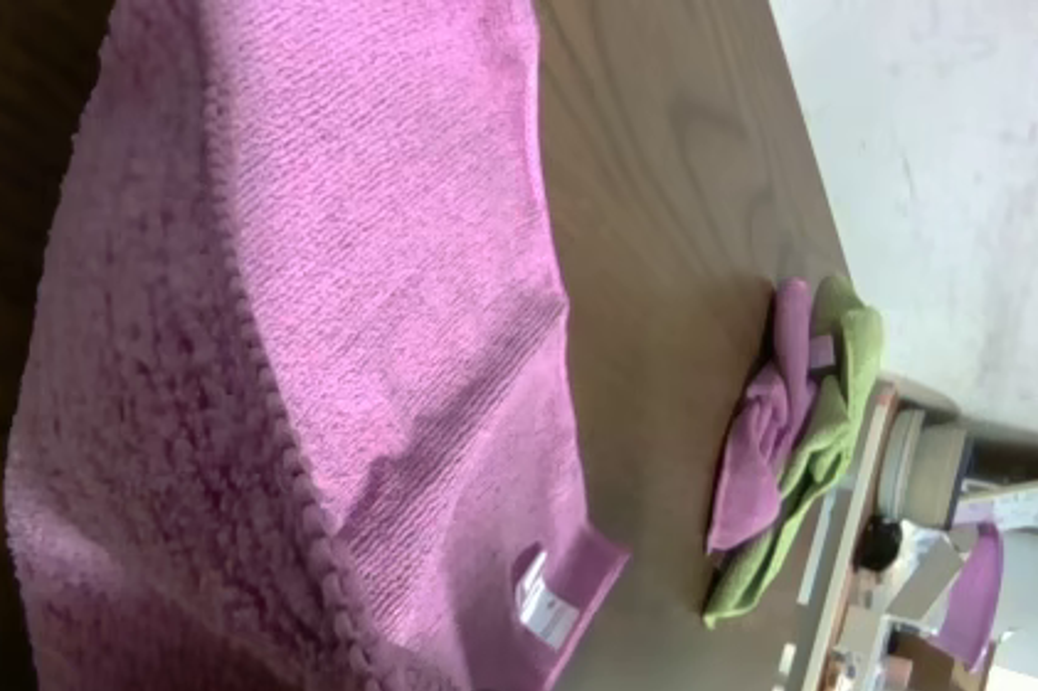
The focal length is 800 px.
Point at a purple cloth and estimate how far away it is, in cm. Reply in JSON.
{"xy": [777, 396], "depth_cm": 53.1}
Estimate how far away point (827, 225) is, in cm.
66.6
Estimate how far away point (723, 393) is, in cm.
52.0
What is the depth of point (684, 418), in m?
0.46
